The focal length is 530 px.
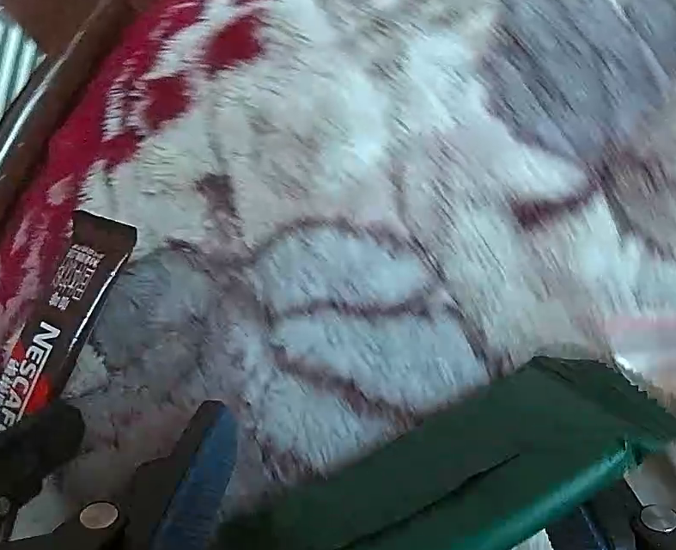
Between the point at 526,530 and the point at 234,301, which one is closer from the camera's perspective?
the point at 526,530

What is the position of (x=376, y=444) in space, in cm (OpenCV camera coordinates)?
(0.9, 4.1, 12.3)

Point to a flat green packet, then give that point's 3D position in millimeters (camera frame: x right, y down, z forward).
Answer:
(435,516), at (17, 43, 87)

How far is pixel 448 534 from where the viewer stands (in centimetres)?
8.2

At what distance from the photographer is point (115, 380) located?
0.477 ft

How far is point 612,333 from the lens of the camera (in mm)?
122

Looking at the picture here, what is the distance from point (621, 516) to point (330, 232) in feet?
0.340

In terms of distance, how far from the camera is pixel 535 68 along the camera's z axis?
15.2 cm

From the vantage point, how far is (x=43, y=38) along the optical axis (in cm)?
22.1

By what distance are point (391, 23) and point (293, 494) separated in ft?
0.497

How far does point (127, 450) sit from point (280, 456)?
1.70 inches

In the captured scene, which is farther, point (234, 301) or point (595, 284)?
point (234, 301)

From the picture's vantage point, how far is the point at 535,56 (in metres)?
0.154

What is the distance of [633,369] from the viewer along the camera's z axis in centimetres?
11.7

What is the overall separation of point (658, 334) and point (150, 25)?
23.8cm

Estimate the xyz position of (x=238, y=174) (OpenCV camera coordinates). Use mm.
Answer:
(-31, -32, 163)

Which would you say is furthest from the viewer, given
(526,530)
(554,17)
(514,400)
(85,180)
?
(85,180)

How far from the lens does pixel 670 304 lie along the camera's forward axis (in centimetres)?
12.0
